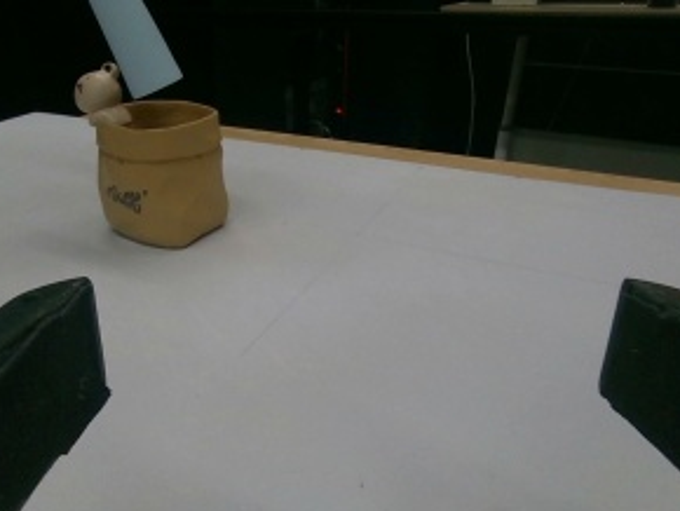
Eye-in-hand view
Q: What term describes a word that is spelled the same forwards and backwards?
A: Such a word is called a palindrome.
Q: How wide must the gripper open to fit around the tan pot at <160, 176>? [mm] Roughly is fine.
A: Approx. 77 mm
Q: what is distance of the tan pot at <160, 176> to the camera
[mm] Roughly is fine.
A: Approx. 293 mm
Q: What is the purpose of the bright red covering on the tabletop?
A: The covering on the tabletop is white rather than bright red, and its purpose is not evident.
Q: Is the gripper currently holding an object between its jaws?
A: No, it is not.
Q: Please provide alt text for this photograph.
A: A tan, sack-shaped pot with a small figure on its rim stands on a pale tabletop in front of two dark gripper jaws.
